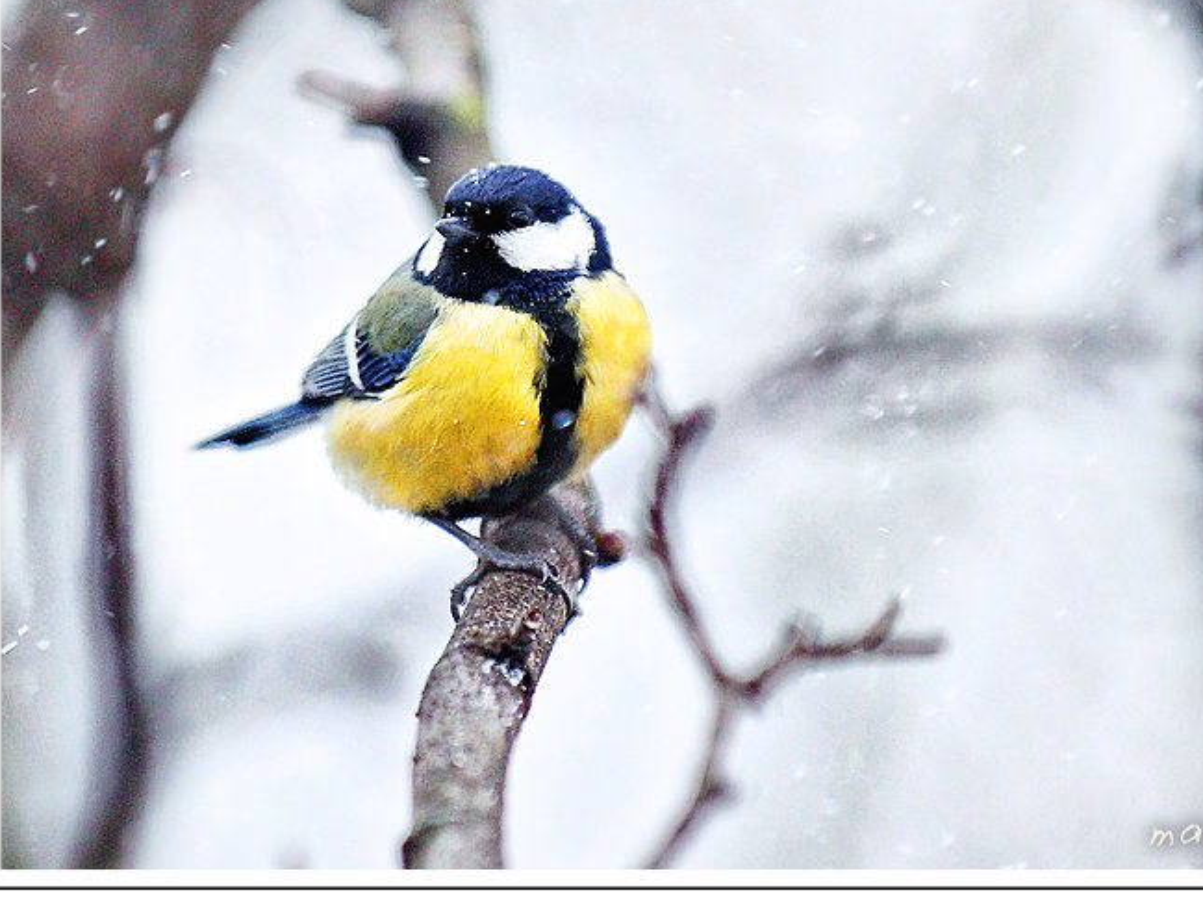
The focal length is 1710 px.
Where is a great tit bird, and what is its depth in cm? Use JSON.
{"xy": [477, 362], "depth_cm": 35.5}
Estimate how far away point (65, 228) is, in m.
0.37
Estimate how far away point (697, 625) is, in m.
0.37
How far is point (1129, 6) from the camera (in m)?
0.38
